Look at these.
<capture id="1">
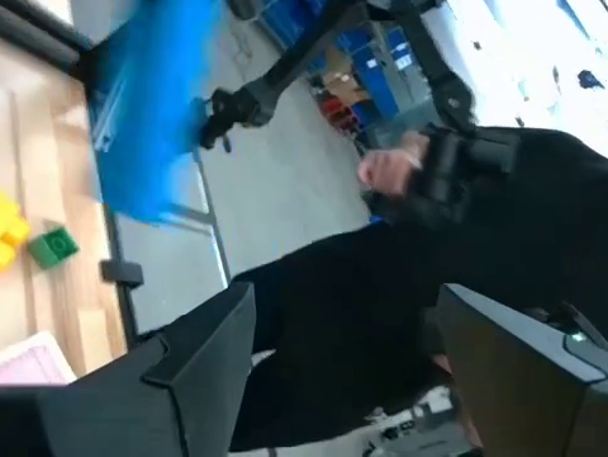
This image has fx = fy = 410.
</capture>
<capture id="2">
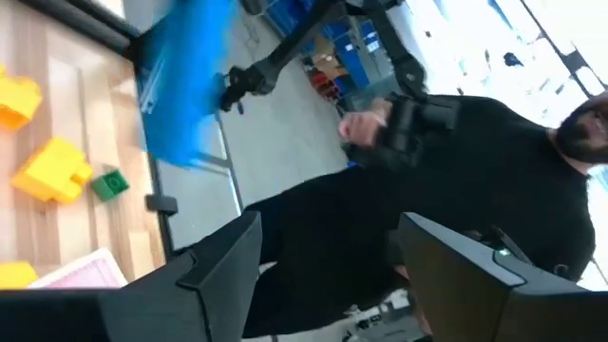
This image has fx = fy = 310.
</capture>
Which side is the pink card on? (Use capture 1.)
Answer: left
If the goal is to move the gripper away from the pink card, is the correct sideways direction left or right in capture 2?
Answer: right
